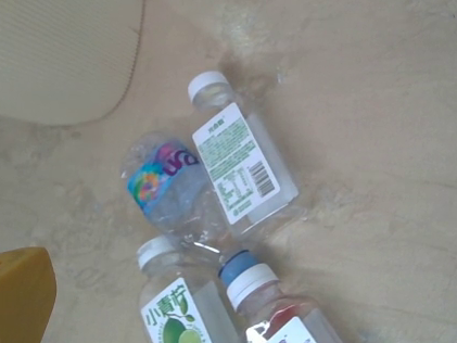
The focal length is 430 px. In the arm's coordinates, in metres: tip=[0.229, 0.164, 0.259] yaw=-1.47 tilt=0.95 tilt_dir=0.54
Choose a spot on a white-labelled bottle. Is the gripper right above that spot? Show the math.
White-labelled bottle: at (190, 329)
Going straight down, the gripper lands at: (442, 273)
Offset right in the image ≈ -0.184 m
Offset up in the image ≈ -0.042 m
Image right, in the arm's axes = (cos(yaw), sin(yaw)) = (cos(-1.47), sin(-1.47)) = (0.101, -0.995)
Image up, in the arm's axes = (-sin(yaw), cos(yaw)) = (0.995, 0.101)
Move = offset right * image right + offset up * image up = -0.184 * (0.101, -0.995) + (-0.042) * (0.995, 0.101) = (-0.060, 0.179) m
Target = tip + move = (0.229, 0.164) + (-0.060, 0.179) = (0.169, 0.343) m
Length of the move = sqrt((-0.060)^2 + 0.179^2) = 0.189 m
Lined up (within 0.02 m)? 0.189 >= 0.02, so no
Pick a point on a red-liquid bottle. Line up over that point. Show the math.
Red-liquid bottle: at (290, 337)
Going straight down, the gripper lands at: (442, 273)
Offset right in the image ≈ -0.098 m
Offset up in the image ≈ -0.041 m
Image right, in the arm's axes = (cos(yaw), sin(yaw)) = (cos(-1.47), sin(-1.47)) = (0.101, -0.995)
Image up, in the arm's axes = (-sin(yaw), cos(yaw)) = (0.995, 0.101)
Move = offset right * image right + offset up * image up = -0.098 * (0.101, -0.995) + (-0.041) * (0.995, 0.101) = (-0.051, 0.093) m
Target = tip + move = (0.229, 0.164) + (-0.051, 0.093) = (0.178, 0.257) m
Length of the move = sqrt((-0.051)^2 + 0.093^2) = 0.106 m
Lined up to begin with (within 0.02 m)? 0.106 >= 0.02, so no
